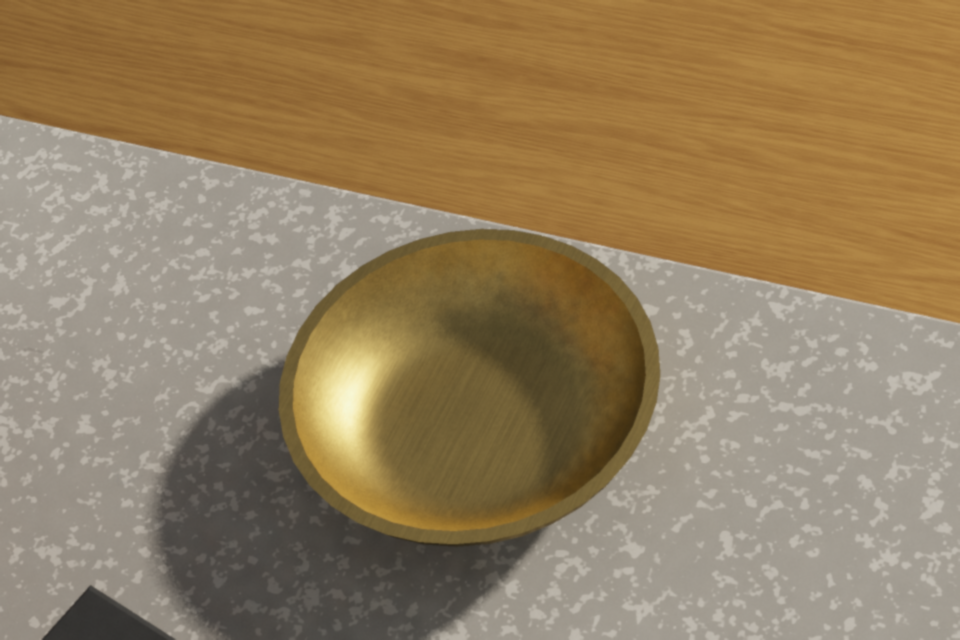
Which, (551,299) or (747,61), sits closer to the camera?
(551,299)

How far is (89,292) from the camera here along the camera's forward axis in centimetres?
54.4

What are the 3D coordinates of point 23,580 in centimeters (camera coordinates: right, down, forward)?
(-9.5, 5.4, 50.0)

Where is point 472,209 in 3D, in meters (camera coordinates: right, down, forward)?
(-0.005, -0.074, 1.606)

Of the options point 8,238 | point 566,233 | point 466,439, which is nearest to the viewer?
point 466,439

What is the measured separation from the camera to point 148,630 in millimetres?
440

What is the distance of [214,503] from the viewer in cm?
50.5

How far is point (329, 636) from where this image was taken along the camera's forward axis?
0.482 metres

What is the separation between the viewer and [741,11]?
1.681 meters

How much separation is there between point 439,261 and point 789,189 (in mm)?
1087

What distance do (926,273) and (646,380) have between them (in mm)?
1068

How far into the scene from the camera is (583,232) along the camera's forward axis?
158.1cm

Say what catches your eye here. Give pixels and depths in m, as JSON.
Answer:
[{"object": "bowl", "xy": [469, 387], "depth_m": 0.509}]

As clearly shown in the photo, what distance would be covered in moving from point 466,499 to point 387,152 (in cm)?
116.6

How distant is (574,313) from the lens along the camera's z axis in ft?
1.673

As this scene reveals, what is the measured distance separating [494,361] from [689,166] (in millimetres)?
1105

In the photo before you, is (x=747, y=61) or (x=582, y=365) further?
(x=747, y=61)

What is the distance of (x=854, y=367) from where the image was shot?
0.504 metres
